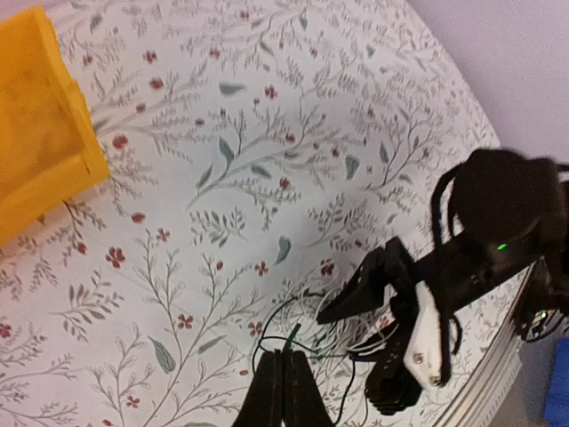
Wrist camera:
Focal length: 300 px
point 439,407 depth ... 309 millimetres
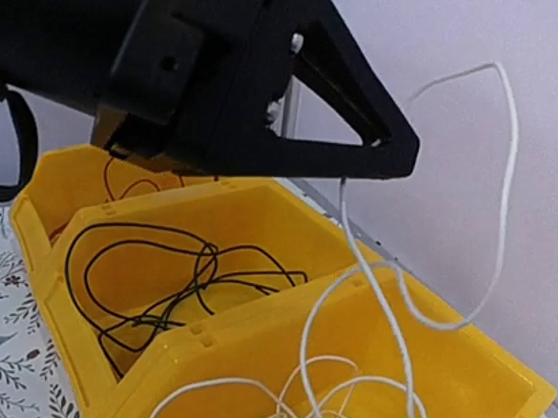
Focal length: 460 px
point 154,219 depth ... 285 millimetres
